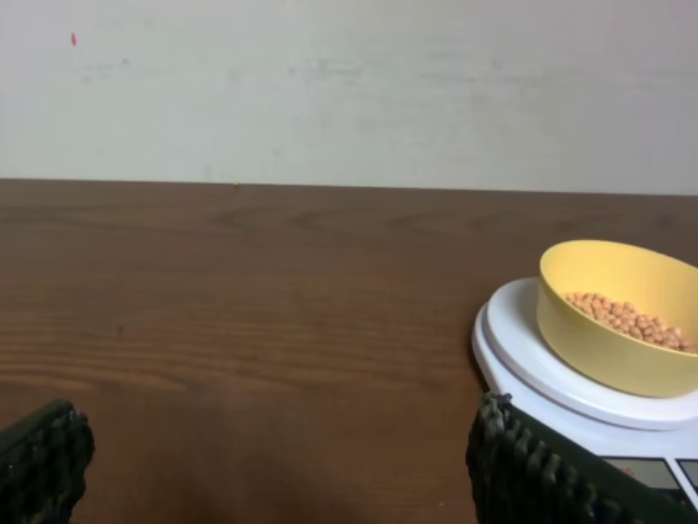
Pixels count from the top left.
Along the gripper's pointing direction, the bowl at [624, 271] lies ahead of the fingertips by 23 centimetres.
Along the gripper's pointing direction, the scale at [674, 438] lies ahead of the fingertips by 13 centimetres.
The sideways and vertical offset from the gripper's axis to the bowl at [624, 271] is 25 centimetres to the right and 8 centimetres down.
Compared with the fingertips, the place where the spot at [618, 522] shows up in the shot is lower.
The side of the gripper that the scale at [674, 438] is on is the right.
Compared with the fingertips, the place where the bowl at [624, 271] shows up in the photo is higher.
